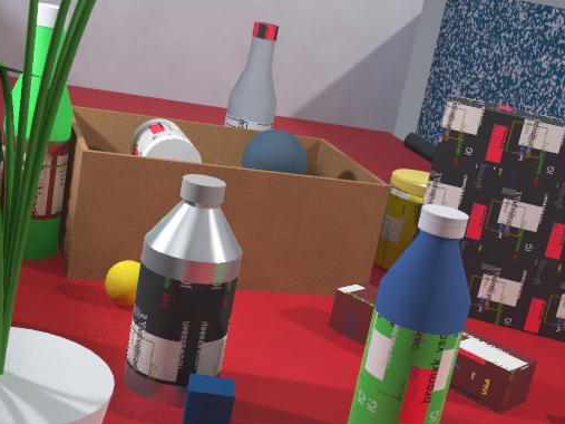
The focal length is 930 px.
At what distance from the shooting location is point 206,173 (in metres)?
0.859

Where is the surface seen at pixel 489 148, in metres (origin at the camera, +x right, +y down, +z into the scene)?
(0.203, -0.062, 0.911)

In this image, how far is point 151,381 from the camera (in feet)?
2.145

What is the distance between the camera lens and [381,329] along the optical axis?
0.596m

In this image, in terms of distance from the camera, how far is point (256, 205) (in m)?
0.884

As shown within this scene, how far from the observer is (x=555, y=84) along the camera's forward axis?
1.545 meters

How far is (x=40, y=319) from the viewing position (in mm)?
754

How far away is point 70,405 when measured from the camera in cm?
42.9

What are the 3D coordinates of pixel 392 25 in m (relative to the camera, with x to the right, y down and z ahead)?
(0.229, -0.387, 1.943)

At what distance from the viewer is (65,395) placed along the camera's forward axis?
17.23 inches

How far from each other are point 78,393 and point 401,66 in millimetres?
1621

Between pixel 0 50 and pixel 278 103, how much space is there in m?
0.548
